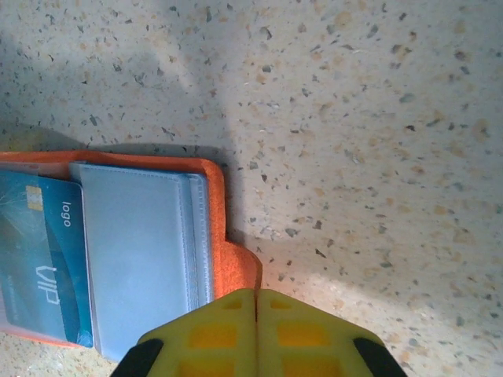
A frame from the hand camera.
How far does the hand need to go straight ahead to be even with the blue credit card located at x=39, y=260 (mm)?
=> around 40 millimeters
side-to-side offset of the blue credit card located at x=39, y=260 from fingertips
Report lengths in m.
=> left 0.097 meters
